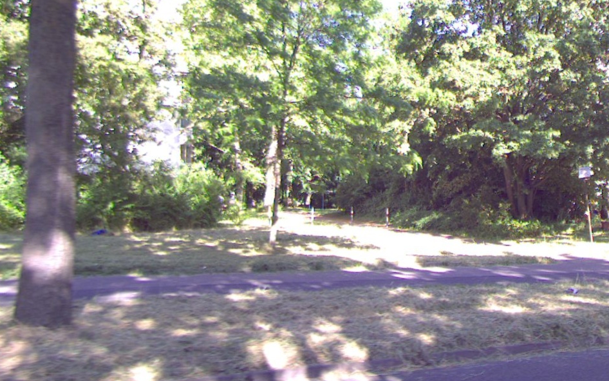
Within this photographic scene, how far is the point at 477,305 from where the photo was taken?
819 cm

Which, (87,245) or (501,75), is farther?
(501,75)

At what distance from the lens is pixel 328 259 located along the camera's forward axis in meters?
13.6

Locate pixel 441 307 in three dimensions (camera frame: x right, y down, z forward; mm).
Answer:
(1755, 1451, 7970)

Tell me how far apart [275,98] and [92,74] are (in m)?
10.9

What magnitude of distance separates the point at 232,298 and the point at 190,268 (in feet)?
13.9

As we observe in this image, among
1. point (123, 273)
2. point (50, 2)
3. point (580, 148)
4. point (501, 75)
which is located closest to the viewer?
point (50, 2)

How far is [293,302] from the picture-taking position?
839cm

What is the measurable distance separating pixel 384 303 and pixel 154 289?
387cm

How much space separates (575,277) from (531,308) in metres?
4.16

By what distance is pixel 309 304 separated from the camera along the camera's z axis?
836 cm

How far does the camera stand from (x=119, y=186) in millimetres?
23993

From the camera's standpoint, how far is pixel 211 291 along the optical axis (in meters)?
9.26

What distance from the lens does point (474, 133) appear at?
22.0 metres

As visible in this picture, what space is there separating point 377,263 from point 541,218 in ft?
53.5

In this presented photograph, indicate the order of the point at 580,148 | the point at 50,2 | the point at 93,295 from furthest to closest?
the point at 580,148, the point at 93,295, the point at 50,2

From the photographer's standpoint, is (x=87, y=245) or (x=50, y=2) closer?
(x=50, y=2)

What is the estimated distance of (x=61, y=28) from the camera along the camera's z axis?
6.88 meters

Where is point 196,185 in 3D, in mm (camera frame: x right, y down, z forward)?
(-4499, -170, 28766)

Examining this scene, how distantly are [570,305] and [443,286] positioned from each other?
2360 millimetres

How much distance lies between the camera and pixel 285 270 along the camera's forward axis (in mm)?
12643

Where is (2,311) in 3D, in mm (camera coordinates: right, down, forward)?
(-3386, 1333, 8108)

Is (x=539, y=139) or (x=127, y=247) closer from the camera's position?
(x=127, y=247)
